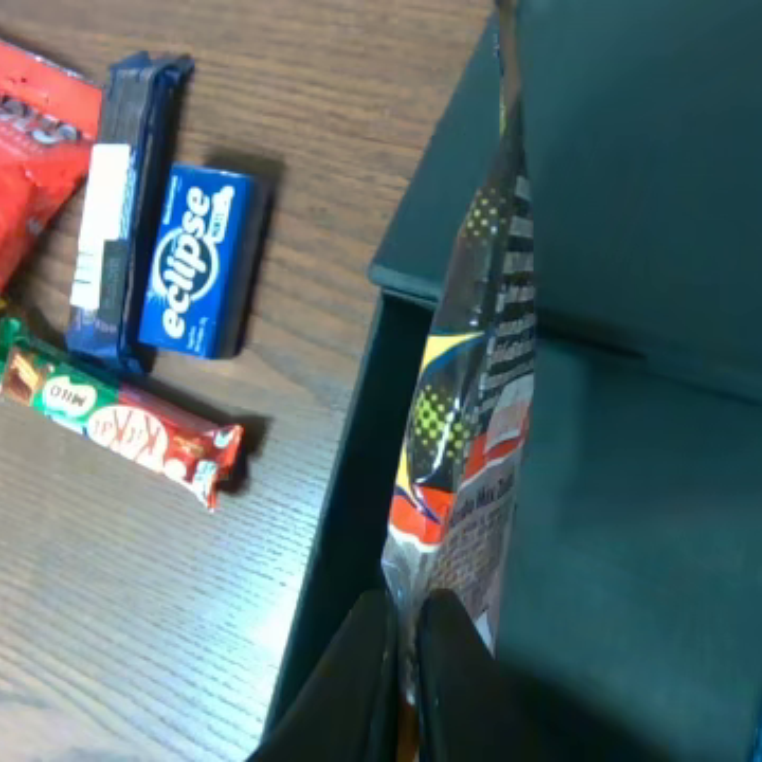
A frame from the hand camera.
**Question:** Is the blue packet at x=202, y=263 narrow enough to fit between gripper fingers that open to 0.072 m? (yes/no)
**Answer:** yes

**Question:** left or right: which way must the blue packet at x=202, y=263 shift to be centred horizontally in the frame?
**Answer:** right

